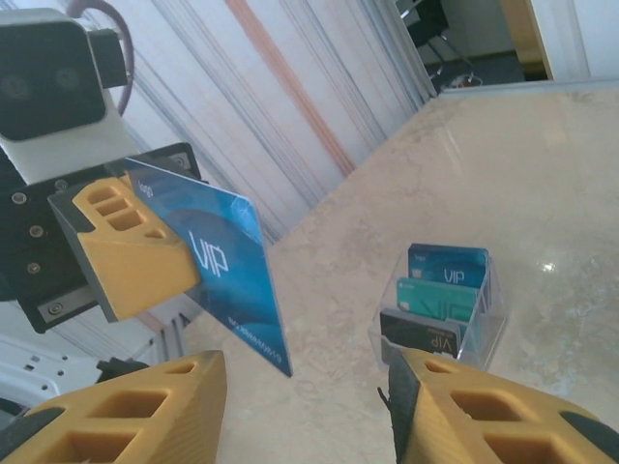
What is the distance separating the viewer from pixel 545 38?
0.652 meters

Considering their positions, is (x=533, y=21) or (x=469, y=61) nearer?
(x=533, y=21)

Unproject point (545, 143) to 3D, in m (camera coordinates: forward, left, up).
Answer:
(0.513, -0.323, 0.117)

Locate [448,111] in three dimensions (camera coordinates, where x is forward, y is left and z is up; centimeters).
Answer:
(73.9, -27.5, 23.0)

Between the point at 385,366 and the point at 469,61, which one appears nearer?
the point at 385,366

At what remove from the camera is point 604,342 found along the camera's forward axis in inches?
11.96

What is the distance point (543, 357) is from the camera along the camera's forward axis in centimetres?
32.2

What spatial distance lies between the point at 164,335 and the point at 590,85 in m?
0.834

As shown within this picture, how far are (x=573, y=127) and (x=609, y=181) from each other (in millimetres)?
130

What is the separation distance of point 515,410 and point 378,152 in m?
0.759

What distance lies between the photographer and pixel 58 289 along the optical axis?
173 mm

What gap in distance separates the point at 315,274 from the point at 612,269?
375mm

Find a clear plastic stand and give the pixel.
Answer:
[446, 302]

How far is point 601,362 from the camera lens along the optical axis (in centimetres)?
29.5

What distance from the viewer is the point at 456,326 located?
33.2 centimetres

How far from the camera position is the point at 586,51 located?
61.7cm

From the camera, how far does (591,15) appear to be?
0.575 m

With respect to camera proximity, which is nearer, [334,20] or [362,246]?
[362,246]
